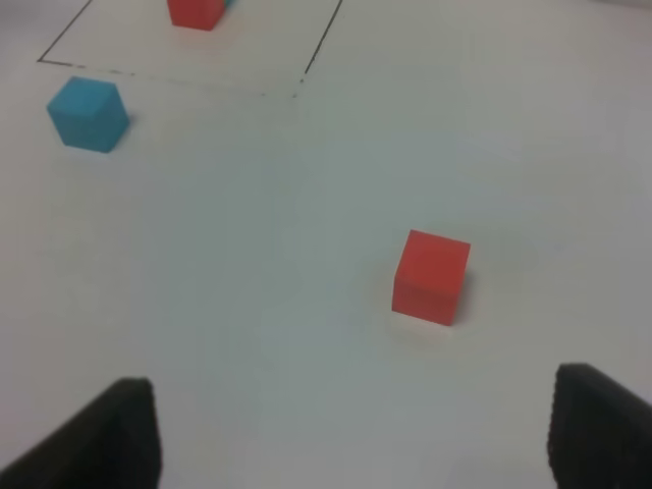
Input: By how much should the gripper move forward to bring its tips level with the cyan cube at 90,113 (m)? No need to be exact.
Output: It's 0.37 m.
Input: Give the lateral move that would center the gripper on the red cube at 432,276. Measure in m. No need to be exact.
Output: 0.07 m right, roughly.
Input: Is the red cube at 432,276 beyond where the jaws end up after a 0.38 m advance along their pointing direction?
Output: No
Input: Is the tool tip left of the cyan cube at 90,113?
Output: No
